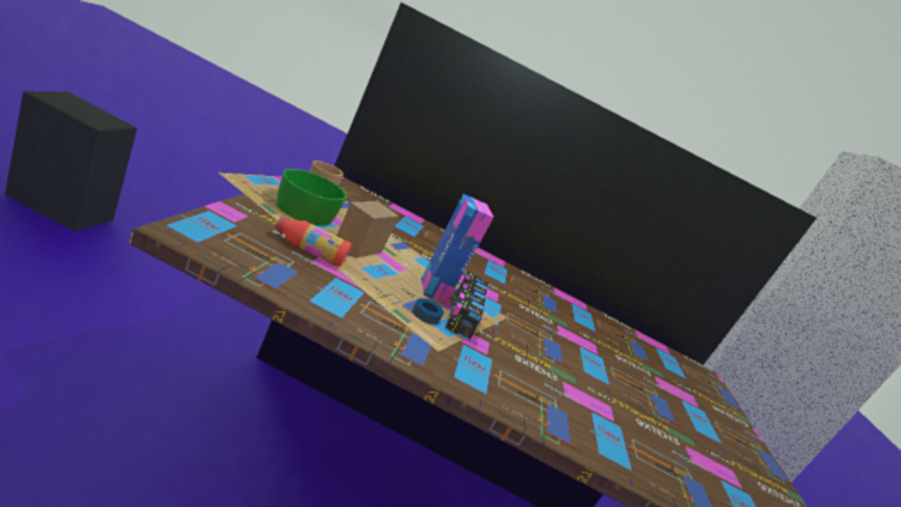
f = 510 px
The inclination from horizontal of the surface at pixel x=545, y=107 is 90 degrees.
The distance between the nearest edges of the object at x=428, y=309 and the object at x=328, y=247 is 15.3 centimeters.
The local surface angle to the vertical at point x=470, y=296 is 90 degrees.
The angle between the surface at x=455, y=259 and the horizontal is 90 degrees.
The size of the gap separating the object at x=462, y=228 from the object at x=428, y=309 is 4.9 centimeters.
